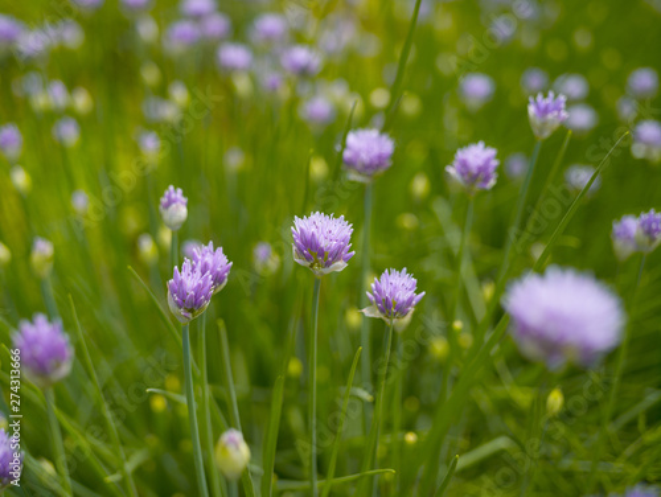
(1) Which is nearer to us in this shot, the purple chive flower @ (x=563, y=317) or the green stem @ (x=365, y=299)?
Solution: The purple chive flower.
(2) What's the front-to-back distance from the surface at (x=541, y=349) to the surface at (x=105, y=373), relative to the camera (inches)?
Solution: 8.3 inches.
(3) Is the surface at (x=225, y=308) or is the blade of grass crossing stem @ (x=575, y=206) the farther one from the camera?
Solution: The surface at (x=225, y=308).
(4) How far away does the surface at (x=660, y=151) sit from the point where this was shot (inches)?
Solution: 18.4 inches.
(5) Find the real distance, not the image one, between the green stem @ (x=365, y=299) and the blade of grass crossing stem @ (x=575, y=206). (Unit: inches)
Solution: 5.3 inches.
